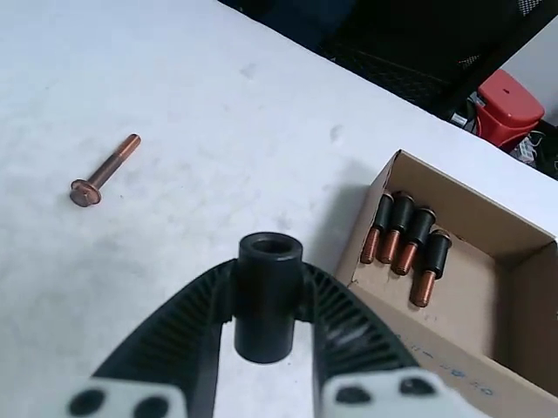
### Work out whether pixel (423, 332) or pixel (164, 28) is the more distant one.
Pixel (164, 28)

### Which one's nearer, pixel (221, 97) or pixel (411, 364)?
Pixel (411, 364)

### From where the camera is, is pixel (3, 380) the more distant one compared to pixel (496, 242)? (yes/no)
No

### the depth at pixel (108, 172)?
27.8 cm

